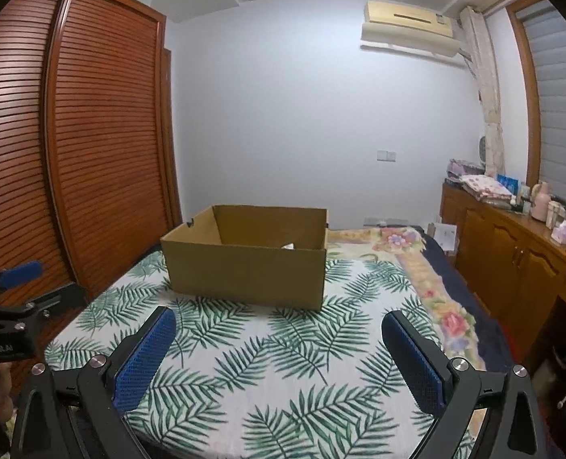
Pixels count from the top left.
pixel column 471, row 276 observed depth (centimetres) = 143
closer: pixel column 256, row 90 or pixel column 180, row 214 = pixel column 256, row 90
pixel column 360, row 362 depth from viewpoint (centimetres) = 31
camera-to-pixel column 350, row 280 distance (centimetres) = 52
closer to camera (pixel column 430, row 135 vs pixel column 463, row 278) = pixel column 463, row 278
